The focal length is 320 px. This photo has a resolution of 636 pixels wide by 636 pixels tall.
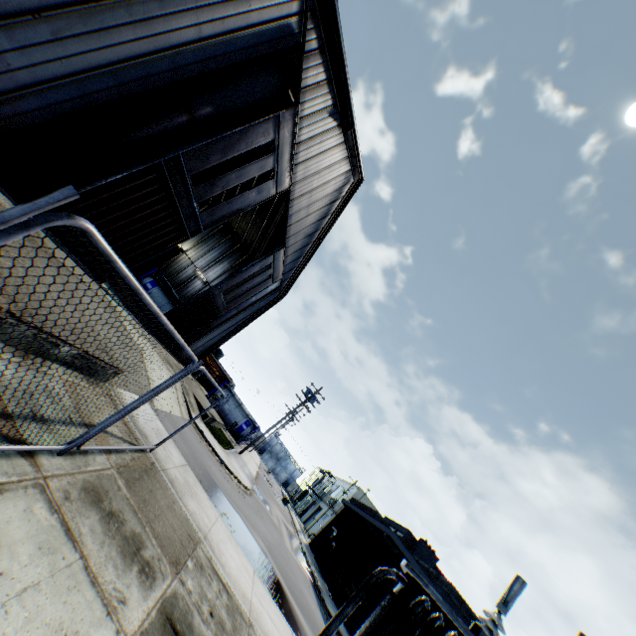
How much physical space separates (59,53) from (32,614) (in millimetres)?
10666

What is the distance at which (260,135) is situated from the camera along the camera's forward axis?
13227 millimetres

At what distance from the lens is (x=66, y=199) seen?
1693 millimetres

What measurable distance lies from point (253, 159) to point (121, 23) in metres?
7.36

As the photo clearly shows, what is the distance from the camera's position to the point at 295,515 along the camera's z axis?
5044cm

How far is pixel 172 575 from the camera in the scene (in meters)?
5.07

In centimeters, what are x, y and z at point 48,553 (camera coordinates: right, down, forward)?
(-272, 237, 320)

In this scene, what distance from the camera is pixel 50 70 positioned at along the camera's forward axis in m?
7.64

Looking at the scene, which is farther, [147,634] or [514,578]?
[514,578]

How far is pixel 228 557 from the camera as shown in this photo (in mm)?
8039

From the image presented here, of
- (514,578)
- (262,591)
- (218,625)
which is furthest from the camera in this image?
(262,591)

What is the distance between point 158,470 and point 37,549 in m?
4.75

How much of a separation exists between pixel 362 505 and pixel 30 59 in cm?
3974

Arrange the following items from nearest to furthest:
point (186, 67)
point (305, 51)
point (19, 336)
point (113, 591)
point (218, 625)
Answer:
1. point (113, 591)
2. point (19, 336)
3. point (218, 625)
4. point (186, 67)
5. point (305, 51)

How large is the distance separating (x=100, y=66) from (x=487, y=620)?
13.6 meters

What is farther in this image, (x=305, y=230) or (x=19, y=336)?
(x=305, y=230)

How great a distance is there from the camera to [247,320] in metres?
29.9

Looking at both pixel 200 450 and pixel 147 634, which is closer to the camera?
pixel 147 634

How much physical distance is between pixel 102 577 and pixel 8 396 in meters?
2.61

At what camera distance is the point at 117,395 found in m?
8.38

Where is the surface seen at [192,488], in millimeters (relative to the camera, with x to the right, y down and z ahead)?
(-3589, 4865, 9078)

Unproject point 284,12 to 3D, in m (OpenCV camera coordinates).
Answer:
(-1.06, -9.72, 10.12)

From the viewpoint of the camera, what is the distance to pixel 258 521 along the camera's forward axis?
17.1 metres
